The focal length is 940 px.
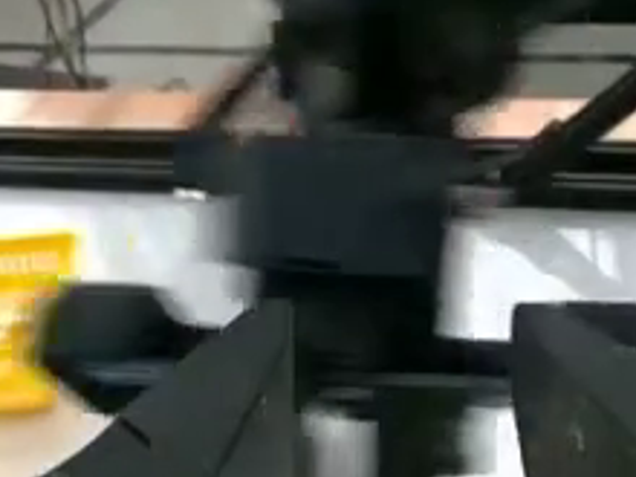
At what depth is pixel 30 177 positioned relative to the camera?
0.759m

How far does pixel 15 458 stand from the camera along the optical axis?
519 mm

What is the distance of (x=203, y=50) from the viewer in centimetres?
309.8

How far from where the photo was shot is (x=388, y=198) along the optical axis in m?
0.232

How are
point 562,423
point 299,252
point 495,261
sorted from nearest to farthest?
point 562,423
point 299,252
point 495,261

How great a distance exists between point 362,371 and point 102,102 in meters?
0.682

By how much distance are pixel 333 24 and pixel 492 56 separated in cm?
5.0

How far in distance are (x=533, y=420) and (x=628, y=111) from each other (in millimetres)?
576

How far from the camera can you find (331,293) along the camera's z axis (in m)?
0.250

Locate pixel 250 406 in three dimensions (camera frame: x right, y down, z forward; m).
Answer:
(-0.006, 0.014, 0.078)

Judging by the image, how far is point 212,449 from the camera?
0.070 meters

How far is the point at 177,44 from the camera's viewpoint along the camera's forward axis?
313.5 centimetres

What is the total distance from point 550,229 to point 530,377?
0.578 metres

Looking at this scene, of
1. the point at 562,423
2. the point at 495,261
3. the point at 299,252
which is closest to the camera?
the point at 562,423

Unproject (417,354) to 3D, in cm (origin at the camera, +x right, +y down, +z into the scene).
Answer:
(2.7, 3.1, 25.5)

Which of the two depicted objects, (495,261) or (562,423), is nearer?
(562,423)

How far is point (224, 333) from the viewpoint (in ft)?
0.307

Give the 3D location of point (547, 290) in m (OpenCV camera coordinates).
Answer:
(0.148, 0.033, 0.605)

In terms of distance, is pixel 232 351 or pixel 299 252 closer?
pixel 232 351

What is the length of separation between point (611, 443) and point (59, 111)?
0.853m

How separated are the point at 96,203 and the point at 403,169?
0.536 metres

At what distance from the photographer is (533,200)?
68.5cm
